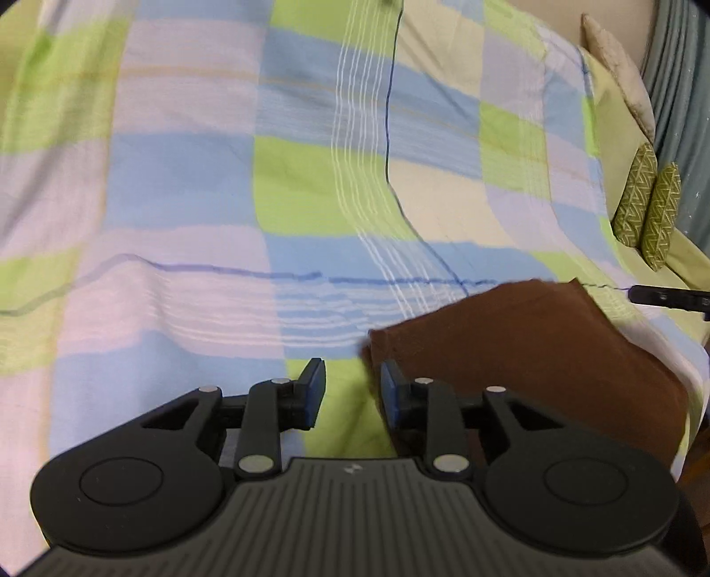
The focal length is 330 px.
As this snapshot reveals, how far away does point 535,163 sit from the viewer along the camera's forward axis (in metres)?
0.510

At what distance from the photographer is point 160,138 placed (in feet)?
0.908

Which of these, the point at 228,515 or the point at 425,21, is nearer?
the point at 228,515

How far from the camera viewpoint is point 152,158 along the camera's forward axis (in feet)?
0.916

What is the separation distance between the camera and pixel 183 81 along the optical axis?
0.266 metres

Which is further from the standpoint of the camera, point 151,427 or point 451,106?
point 451,106

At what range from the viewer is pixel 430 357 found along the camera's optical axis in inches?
7.89

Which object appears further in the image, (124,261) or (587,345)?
(587,345)

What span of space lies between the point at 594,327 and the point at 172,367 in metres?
0.337

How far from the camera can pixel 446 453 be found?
0.063 m

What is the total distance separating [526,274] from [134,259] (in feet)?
1.274

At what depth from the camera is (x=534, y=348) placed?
219mm

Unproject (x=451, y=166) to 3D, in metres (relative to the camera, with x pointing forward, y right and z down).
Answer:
(0.448, 0.141, -0.182)

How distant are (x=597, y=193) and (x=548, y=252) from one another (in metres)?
0.332

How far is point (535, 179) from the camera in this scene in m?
0.511

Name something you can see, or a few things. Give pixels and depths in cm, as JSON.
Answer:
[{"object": "brown cloth", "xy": [532, 369], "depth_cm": 20.5}]

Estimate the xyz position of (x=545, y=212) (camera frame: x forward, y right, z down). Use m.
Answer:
(0.511, 0.340, -0.140)

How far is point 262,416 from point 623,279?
613mm
